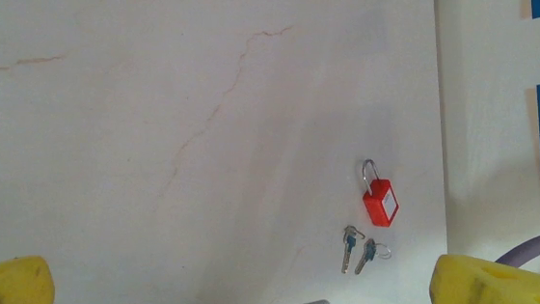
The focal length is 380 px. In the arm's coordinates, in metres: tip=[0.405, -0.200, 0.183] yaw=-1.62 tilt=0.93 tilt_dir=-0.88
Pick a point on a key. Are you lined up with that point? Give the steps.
Key: pixel (370, 250)
Where the gripper would land if lowered vertically: (34, 226)
Offset right in the image ≈ 0.380 m
Offset up in the image ≈ -0.062 m
Image right, in the arm's axes = (cos(yaw), sin(yaw)) = (cos(-1.62), sin(-1.62)) = (-0.049, -0.999)
Image up, in the arm's axes = (-sin(yaw), cos(yaw)) = (0.999, -0.049)
Move = offset right · image right + offset up · image up = 0.380 · (-0.049, -0.999) + (-0.062) · (0.999, -0.049) = (-0.081, -0.377) m
New position = tip + move = (0.405, -0.200) + (-0.081, -0.377) = (0.324, -0.577) m
Distance to move = √((-0.081)² + (-0.377)²) = 0.386 m
Lined up (within 0.02 m)? 0.386 ≥ 0.02, so no
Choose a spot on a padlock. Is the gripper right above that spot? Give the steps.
Padlock: pixel (379, 198)
Where the gripper would land if lowered vertically: (34, 226)
Offset right in the image ≈ 0.369 m
Offset up in the image ≈ 0.001 m
Image right, in the arm's axes = (cos(yaw), sin(yaw)) = (cos(-1.62), sin(-1.62)) = (-0.049, -0.999)
Image up, in the arm's axes = (-sin(yaw), cos(yaw)) = (0.999, -0.049)
Move = offset right · image right + offset up · image up = 0.369 · (-0.049, -0.999) + 0.001 · (0.999, -0.049) = (-0.017, -0.369) m
New position = tip + move = (0.405, -0.200) + (-0.017, -0.369) = (0.388, -0.569) m
Distance to move = √((-0.017)² + (-0.369)²) = 0.369 m
Lined up (within 0.02 m)? 0.369 ≥ 0.02, so no
